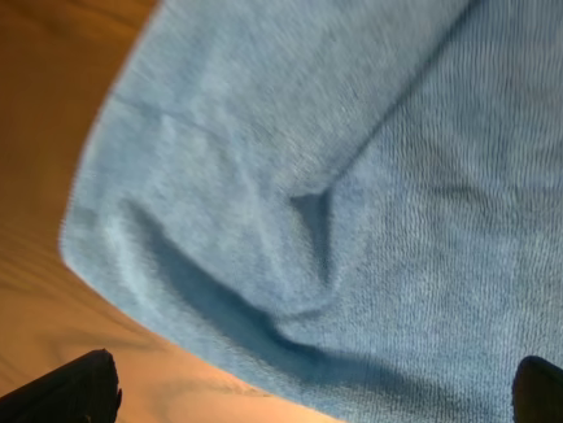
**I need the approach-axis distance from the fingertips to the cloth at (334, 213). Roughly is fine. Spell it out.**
Thirteen centimetres

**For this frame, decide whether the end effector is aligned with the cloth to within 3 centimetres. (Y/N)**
Y

